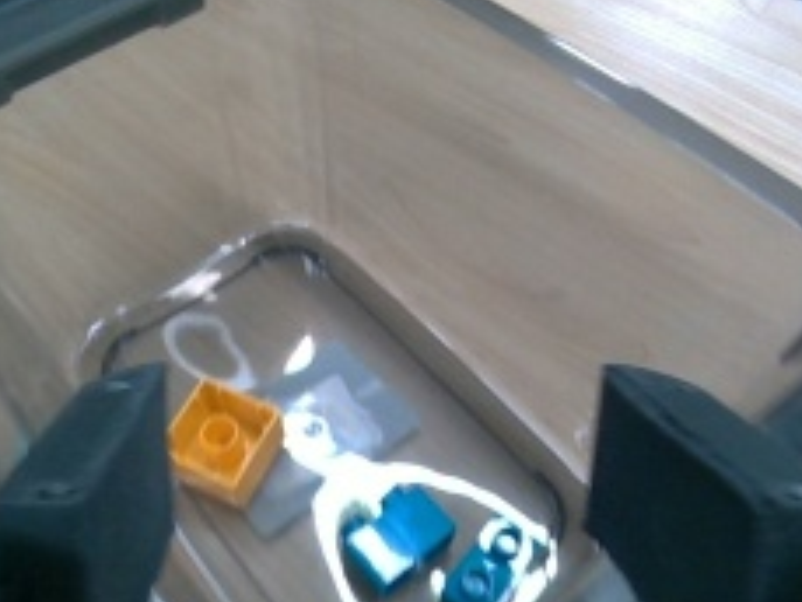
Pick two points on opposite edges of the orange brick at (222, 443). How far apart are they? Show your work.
Actual span ≈ 3.6 cm
Edge pixels: (198, 492), (247, 395)
Span in pixels = sqrt((247 - 198)^2 + (492 - 395)^2) = 109 px
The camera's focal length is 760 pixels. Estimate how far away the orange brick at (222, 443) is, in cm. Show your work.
Distance = focal length * actual span / span in pixels = 760 * 3.6 / 109 = 25.1 cm
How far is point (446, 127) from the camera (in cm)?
23.9
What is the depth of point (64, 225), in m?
0.28
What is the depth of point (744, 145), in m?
0.34
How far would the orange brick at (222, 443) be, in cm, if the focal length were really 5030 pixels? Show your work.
Distance = focal length * actual span / span in pixels = 5030 * 3.6 / 109 = 166.1 cm
